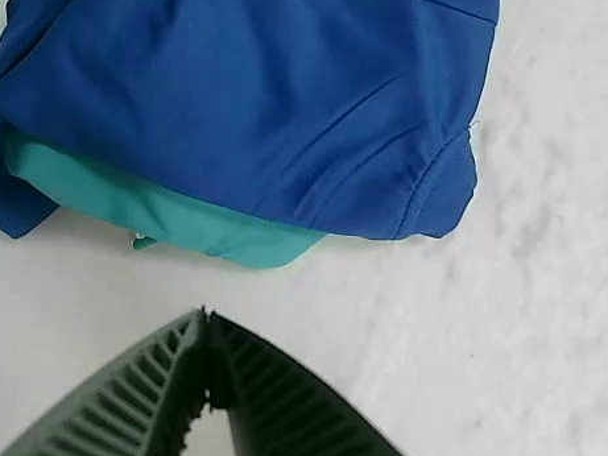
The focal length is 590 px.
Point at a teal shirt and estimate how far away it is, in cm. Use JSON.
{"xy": [203, 224], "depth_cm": 27.5}
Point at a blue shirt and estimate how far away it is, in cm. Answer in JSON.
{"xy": [268, 74], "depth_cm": 26.0}
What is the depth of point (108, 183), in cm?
26.7
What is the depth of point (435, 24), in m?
0.260
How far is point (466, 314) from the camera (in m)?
0.274
